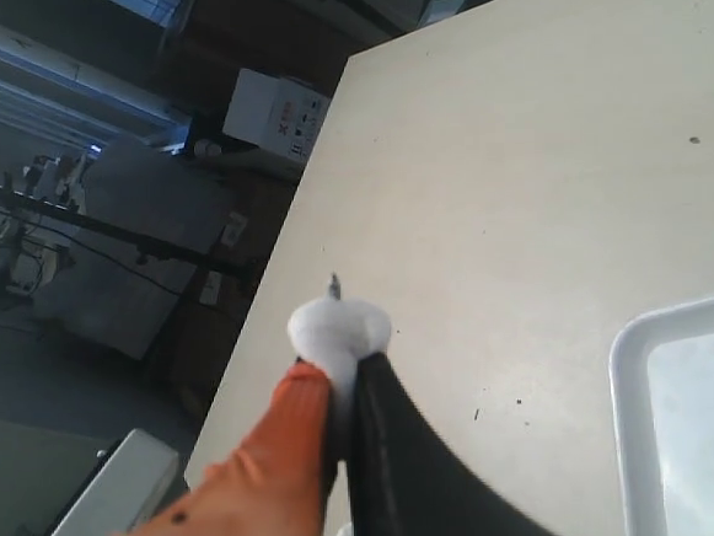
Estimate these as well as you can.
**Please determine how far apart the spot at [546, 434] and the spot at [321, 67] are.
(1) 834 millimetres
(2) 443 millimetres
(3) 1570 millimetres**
(3)

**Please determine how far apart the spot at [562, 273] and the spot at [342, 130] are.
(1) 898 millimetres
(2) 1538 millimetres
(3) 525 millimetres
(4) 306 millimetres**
(3)

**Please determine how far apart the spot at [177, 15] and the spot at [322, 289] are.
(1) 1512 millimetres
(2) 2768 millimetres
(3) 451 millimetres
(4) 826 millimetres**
(1)

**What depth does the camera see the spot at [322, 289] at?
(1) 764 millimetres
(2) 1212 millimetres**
(1)

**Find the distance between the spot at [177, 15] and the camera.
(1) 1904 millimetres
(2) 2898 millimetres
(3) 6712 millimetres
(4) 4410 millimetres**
(1)

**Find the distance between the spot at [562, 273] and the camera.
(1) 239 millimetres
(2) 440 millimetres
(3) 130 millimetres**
(2)

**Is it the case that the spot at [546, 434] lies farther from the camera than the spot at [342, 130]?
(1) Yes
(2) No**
(2)

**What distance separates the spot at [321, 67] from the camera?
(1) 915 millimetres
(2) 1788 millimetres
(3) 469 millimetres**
(2)

